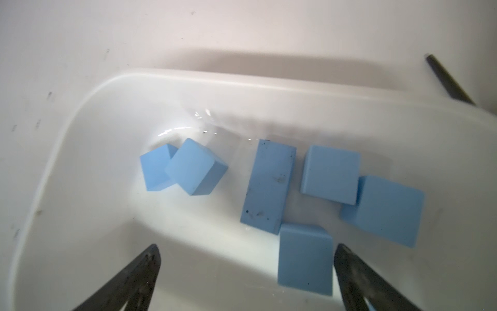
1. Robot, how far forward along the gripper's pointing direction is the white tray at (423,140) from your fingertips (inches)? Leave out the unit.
0.7
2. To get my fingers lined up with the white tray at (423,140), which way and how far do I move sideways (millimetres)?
right by 88
